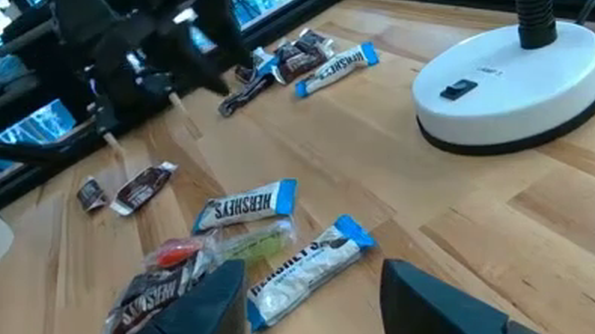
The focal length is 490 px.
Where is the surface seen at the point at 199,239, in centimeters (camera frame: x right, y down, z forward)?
(-7.7, 5.7, 37.6)

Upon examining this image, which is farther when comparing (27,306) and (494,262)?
(27,306)

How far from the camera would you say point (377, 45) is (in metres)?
0.560

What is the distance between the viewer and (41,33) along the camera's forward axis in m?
1.043

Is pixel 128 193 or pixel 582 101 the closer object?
pixel 582 101

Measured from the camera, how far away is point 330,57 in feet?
1.933

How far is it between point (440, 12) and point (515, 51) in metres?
0.215

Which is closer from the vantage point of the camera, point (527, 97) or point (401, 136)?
point (527, 97)

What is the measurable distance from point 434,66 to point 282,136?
15.9cm

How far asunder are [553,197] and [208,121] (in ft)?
1.345

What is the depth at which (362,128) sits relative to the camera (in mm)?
429

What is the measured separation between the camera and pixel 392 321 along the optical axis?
0.316ft

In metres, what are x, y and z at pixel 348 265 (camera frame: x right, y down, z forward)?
(0.031, 0.061, 0.300)

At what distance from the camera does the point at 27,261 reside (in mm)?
498

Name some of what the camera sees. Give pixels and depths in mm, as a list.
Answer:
- blue wrapper (246, 206): 381 mm

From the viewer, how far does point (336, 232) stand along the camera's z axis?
31.0 centimetres

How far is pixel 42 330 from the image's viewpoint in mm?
383

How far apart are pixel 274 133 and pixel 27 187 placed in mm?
418
